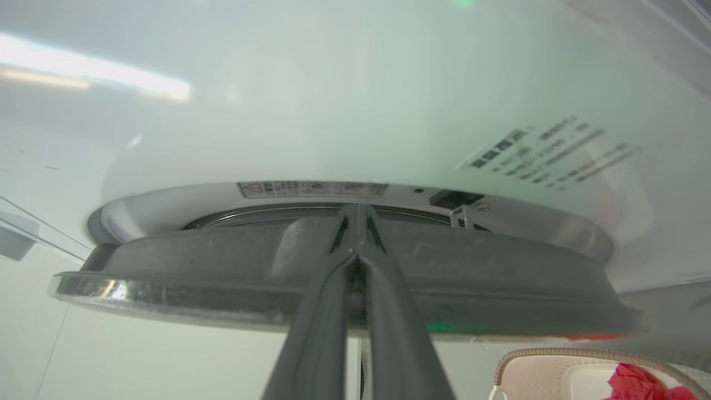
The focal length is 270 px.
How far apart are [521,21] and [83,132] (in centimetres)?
13.5

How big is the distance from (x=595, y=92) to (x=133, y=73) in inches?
4.93

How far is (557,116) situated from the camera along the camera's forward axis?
0.257 feet

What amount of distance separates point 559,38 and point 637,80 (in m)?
0.033

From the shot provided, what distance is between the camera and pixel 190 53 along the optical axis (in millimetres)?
66

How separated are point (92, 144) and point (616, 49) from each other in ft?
0.540

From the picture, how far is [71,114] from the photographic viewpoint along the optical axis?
85 mm

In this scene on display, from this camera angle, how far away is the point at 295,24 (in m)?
0.061

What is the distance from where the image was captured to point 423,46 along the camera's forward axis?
0.063 metres

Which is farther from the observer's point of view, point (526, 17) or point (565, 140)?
point (565, 140)

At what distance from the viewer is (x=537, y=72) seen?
6.7 centimetres

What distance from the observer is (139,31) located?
0.201 feet

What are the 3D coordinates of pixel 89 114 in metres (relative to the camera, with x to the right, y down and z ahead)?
(-0.084, -0.027, 0.085)

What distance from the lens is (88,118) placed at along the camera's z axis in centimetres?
8.6

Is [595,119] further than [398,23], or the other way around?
[595,119]

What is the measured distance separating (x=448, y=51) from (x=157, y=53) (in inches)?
2.78

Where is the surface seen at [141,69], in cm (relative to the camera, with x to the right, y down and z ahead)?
(-5.5, -3.4, 7.1)

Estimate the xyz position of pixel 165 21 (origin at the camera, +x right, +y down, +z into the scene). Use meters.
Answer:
(-0.041, -0.039, 0.059)

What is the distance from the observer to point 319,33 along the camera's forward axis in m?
0.063
